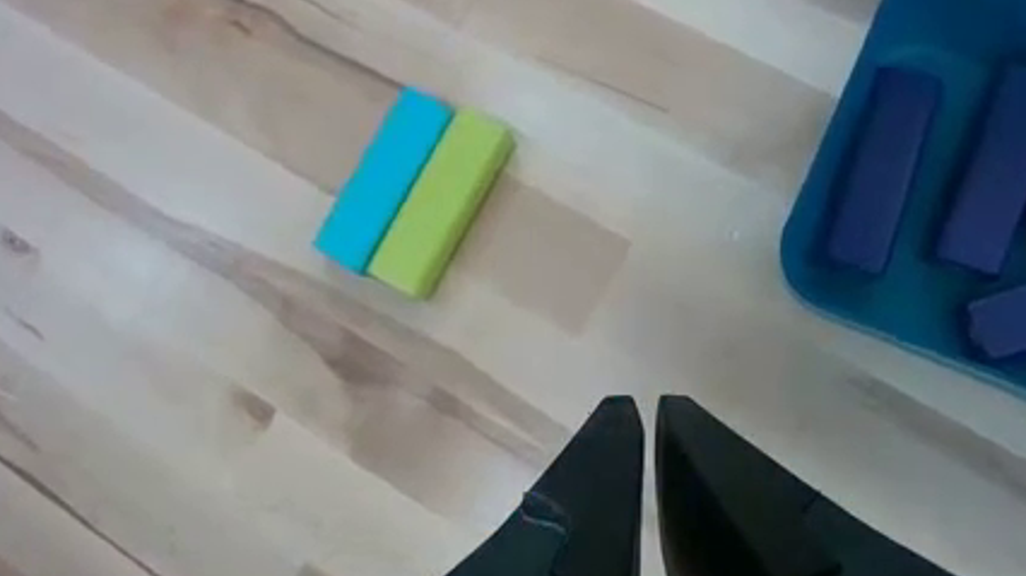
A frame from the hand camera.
- how big is the yellow-green block at (427, 232) lengthwise
Reply in plain English.
- The maximum extent of the yellow-green block at (427, 232) is roughly 76 millimeters.
- Jaw opening for the yellow-green block at (427, 232)? Reply in plain English.
- The real-world width of the yellow-green block at (427, 232) is close to 27 millimeters.
- Depth to the cyan-blue block at (374, 196), please. Reply in plain English.
- In this image, the depth of the cyan-blue block at (374, 196) is roughly 314 millimeters.
